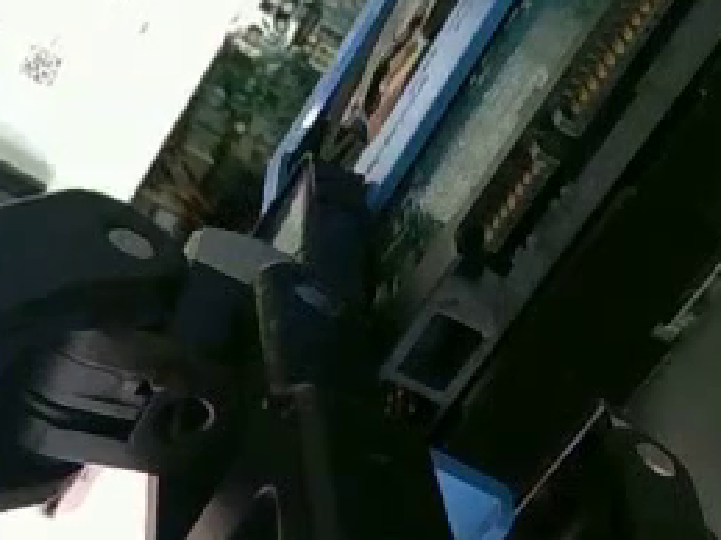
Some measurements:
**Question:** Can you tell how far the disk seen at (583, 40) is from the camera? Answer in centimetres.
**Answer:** approx. 11.8cm

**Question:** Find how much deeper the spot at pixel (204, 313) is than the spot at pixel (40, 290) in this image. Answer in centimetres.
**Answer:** approx. 2.1cm

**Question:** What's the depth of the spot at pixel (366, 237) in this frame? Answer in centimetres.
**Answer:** approx. 15.3cm

